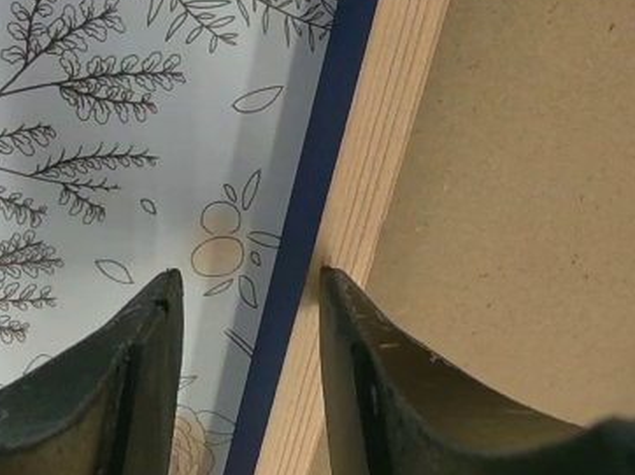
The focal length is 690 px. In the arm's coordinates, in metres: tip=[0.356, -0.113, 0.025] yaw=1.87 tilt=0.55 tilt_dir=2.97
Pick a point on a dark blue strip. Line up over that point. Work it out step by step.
Dark blue strip: at (339, 76)
Going straight down, the gripper lands at: (230, 256)
Offset right in the image ≈ 0.021 m
Offset up in the image ≈ 0.045 m
Image right, in the arm's axes = (cos(yaw), sin(yaw)) = (cos(1.87), sin(1.87)) = (-0.295, 0.956)
Image up, in the arm's axes = (-sin(yaw), cos(yaw)) = (-0.956, -0.295)
Move = offset right × image right + offset up × image up = 0.021 × (-0.295, 0.956) + 0.045 × (-0.956, -0.295) = (-0.049, 0.007) m
Target = tip + move = (0.356, -0.113) + (-0.049, 0.007) = (0.307, -0.106) m
Distance to move = √((-0.049)² + 0.007²) = 0.049 m
Lined up before moving (within 0.02 m)? 0.049 ≥ 0.02, so no
